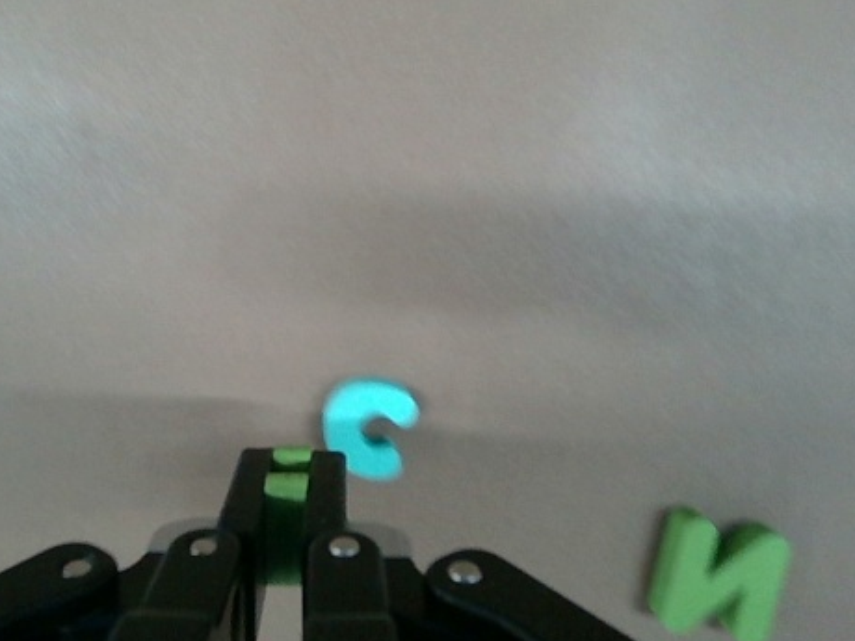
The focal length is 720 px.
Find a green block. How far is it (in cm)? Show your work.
Location: (709, 578)
Edge pixels: (656, 564), (780, 593)
Size in pixels = sqrt((780 - 656)**2 + (593 - 564)**2) = 127 px
True size ~ 3.3 cm
Distance from the camera = focal length * true size / size in pixels = 720 * 3.3 / 127 = 18.7 cm
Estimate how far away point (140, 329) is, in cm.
19.0
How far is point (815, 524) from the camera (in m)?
0.200
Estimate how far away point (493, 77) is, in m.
0.188
